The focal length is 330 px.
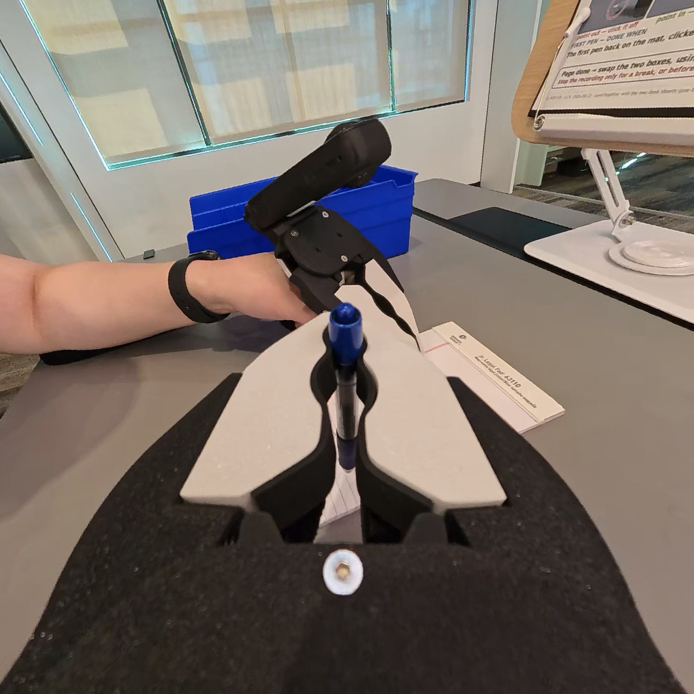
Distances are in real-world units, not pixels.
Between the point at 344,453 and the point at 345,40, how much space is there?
125.89 inches

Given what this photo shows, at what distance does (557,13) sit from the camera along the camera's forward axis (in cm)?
32.9

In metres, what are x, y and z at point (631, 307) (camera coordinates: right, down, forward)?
(0.258, -0.035, 0.297)

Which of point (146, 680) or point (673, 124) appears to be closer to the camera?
point (146, 680)

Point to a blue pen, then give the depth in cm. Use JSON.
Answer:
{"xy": [344, 336], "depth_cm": 10.0}

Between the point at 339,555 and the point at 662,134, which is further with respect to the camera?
the point at 662,134

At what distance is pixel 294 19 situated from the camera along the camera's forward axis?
2.23m

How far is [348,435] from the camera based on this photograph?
5.76 inches

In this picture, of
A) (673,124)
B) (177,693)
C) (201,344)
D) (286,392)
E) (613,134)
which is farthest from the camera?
(201,344)

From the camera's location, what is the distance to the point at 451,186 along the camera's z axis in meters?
0.71

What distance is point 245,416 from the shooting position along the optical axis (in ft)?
0.26

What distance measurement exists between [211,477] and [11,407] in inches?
15.26

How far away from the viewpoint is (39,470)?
245 millimetres

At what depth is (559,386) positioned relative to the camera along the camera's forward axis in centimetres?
23.9

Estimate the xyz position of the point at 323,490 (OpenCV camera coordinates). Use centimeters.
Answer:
(-0.6, 3.4, 7.6)

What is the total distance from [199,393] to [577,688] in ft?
0.97

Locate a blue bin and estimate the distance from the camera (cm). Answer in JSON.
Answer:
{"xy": [386, 216], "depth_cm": 41.6}

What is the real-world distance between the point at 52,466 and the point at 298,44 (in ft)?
9.92

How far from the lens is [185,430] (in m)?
0.07
